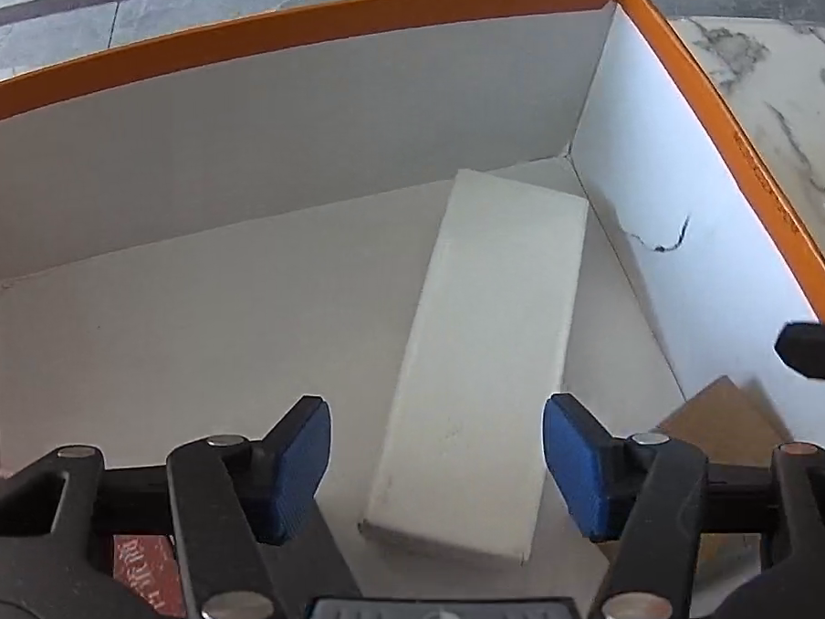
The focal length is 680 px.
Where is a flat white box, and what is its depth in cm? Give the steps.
Location: (492, 343)
Edge pixels: (405, 348), (561, 385)
Apparent size = sqrt((561 - 405)**2 + (385 - 348)**2) = 160 px
Real size ~ 5.9 cm
Distance from the camera = focal length * real size / apparent size = 680 * 5.9 / 160 = 25.1 cm
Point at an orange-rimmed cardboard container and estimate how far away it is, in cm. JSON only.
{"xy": [255, 28], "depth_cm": 21.2}
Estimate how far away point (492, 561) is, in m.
0.216
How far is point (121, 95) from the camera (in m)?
0.214
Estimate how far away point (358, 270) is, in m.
0.291
